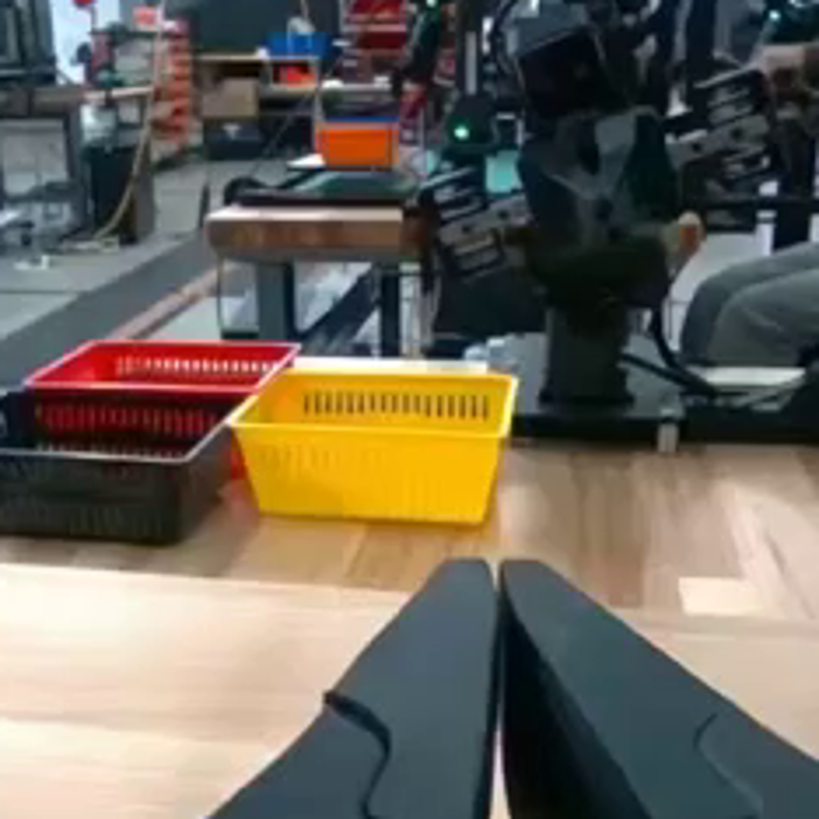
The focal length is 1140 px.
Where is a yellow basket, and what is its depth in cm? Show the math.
Pixel: (372, 446)
Opposite edges: (238, 442), (501, 450)
Apparent size = sqrt((501 - 238)**2 + (450 - 442)**2) = 263 px
Actual size ~ 14.3 cm
Depth = focal length * actual size / apparent size = 1140 * 14.3 / 263 = 62.0 cm
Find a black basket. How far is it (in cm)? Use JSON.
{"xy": [99, 474], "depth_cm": 59.5}
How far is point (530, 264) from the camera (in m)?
0.720
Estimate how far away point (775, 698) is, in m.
0.377
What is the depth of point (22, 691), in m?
0.393
